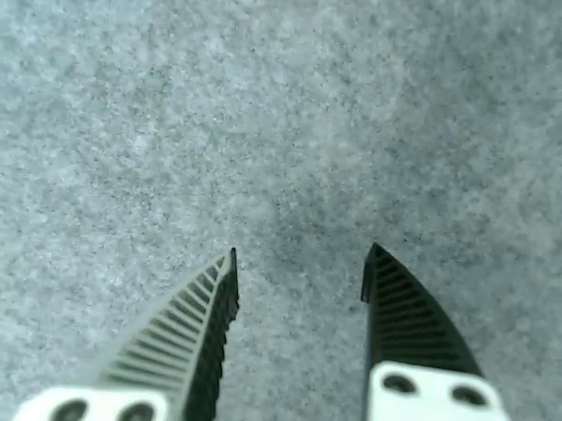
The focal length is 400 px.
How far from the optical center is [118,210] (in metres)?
0.150

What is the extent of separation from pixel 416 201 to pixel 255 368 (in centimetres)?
9.8

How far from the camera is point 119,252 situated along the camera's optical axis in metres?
0.153

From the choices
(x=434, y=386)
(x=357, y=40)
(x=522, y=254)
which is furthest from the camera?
(x=522, y=254)

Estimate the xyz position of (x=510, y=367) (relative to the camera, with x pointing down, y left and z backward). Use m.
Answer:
(0.071, -0.105, -0.181)

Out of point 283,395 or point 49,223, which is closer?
point 49,223

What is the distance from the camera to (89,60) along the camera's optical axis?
0.447 ft

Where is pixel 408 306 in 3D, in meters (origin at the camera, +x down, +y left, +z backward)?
(0.024, -0.032, -0.099)

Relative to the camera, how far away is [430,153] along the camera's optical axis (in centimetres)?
15.5

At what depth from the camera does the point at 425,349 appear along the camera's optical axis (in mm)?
85

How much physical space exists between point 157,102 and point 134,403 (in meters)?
0.103

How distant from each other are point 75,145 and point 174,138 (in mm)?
35

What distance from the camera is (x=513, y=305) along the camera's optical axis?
0.173 metres

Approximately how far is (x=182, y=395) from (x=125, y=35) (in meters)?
0.117

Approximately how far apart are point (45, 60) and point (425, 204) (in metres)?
0.148

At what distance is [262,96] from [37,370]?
0.462 feet

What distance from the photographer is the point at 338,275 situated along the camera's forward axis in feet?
0.532

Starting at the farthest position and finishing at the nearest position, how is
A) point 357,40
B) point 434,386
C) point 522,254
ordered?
point 522,254, point 357,40, point 434,386

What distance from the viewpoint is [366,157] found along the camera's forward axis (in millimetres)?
151

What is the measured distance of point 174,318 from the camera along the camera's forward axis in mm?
95

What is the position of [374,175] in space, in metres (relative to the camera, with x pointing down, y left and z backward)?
(-0.014, -0.036, -0.153)

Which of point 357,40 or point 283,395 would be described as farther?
point 283,395

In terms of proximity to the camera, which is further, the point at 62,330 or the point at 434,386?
the point at 62,330
